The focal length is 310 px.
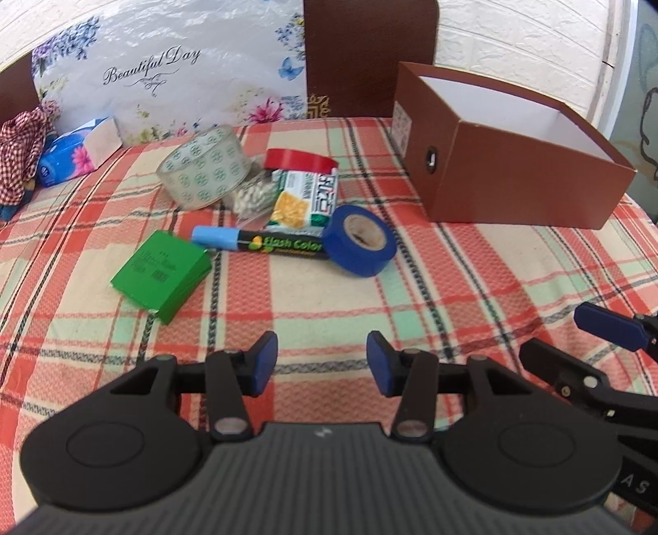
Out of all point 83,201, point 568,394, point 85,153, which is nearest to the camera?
point 568,394

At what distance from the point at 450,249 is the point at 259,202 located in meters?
0.171

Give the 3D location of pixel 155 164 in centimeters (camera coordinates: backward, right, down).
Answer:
(-34.3, -21.5, -13.1)

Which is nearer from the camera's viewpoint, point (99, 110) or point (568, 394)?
point (568, 394)

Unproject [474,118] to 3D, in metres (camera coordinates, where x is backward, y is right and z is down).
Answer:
(-0.350, 0.213, -0.203)

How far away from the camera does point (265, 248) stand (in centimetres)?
23.3

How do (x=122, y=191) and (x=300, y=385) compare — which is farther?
(x=122, y=191)

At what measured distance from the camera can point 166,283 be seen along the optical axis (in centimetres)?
19.0

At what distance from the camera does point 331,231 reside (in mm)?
217

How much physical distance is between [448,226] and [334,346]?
16.4 cm

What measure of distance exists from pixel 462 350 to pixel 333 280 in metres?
0.104

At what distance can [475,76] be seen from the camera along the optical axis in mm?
304

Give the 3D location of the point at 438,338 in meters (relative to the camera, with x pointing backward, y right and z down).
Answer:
(-0.189, 0.078, 0.048)

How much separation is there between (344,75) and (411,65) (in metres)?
0.133

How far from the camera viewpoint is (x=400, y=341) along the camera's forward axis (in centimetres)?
18.8

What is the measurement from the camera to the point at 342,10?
323mm

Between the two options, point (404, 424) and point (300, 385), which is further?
point (300, 385)

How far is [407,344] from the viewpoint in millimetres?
187

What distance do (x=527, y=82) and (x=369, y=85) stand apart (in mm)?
347

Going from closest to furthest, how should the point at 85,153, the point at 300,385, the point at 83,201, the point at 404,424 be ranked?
the point at 404,424
the point at 300,385
the point at 83,201
the point at 85,153

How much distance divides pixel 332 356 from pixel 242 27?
0.432 meters

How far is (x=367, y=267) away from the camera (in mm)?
215

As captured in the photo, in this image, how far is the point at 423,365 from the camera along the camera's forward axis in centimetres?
8.9
